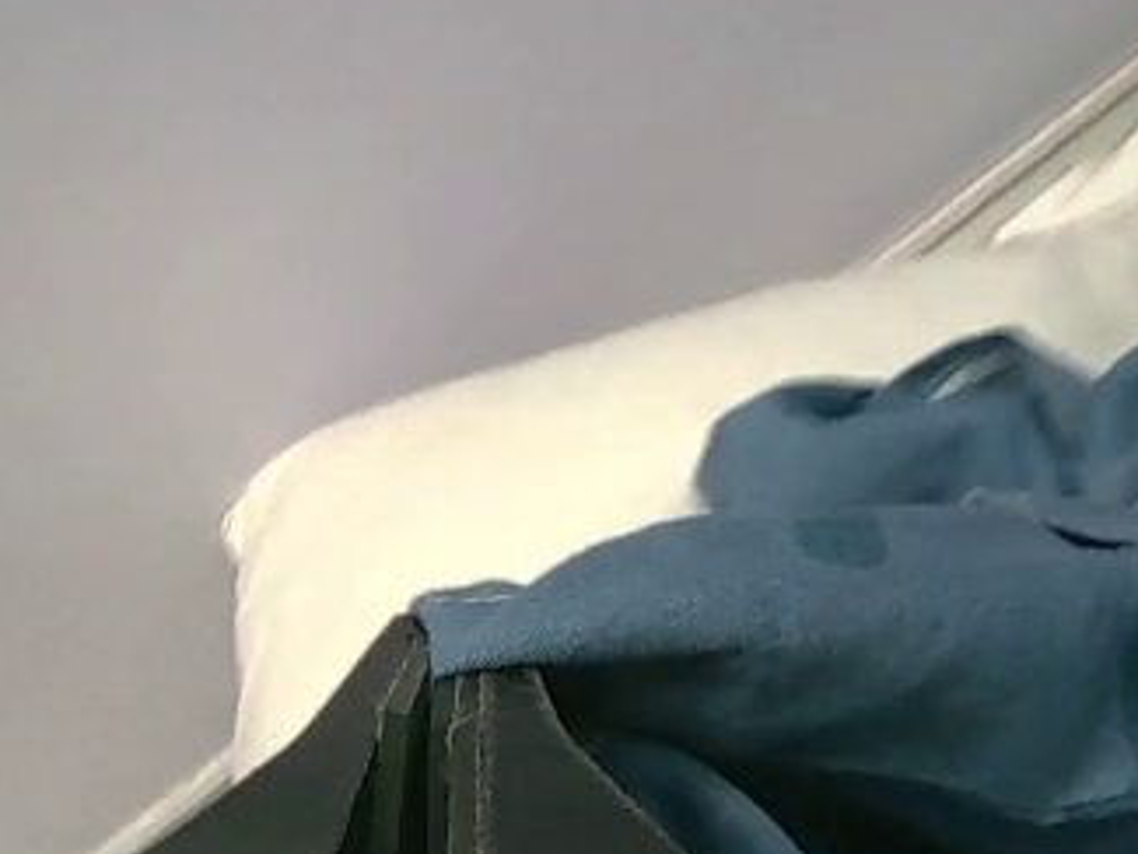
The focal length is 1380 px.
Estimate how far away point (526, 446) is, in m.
0.442
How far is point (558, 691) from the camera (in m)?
0.131
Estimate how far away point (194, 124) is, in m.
0.510
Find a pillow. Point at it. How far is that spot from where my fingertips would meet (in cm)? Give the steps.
Where the fingertips would meet: pixel (447, 648), depth ≈ 14.9 cm
Pillow: pixel (495, 474), depth ≈ 43.7 cm
Forward = object depth - fingertip depth = 43.7 - 14.9 = 28.8 cm
Right of the fingertips ≈ 0.1 cm
Down from the fingertips ≈ -1.9 cm
Distance = sqrt(forward^2 + right^2 + down^2) = sqrt(28.8^2 + 0.1^2 + (-1.9)^2) = 28.9 cm
